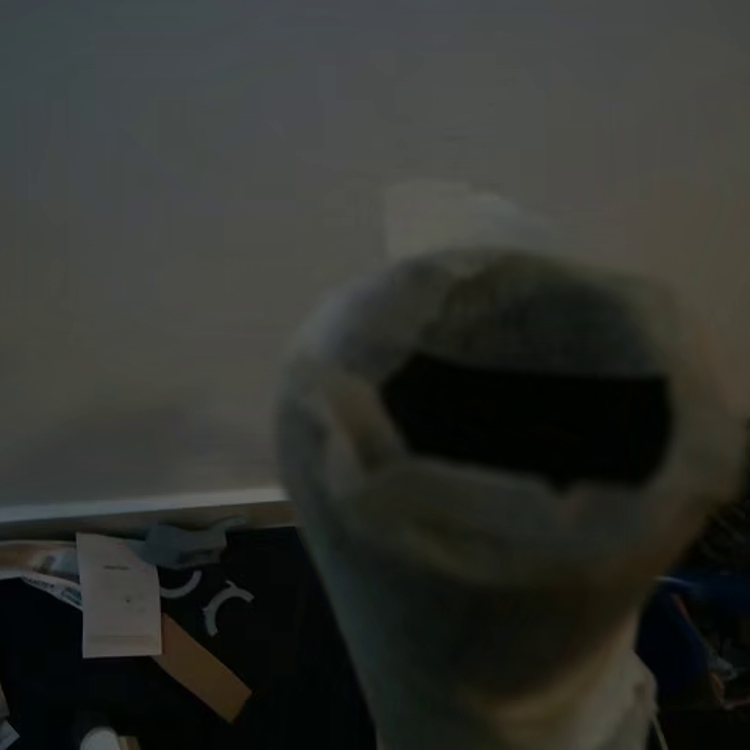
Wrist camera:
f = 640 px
nearer to lens (the brown strip @ [200, 674] / the pale grey tube handle @ [503, 486]): the pale grey tube handle
the brown strip @ [200, 674] estimated length: 5 inches
direct distance the brown strip @ [200, 674]–the pale grey tube handle @ [503, 486]: 30 inches
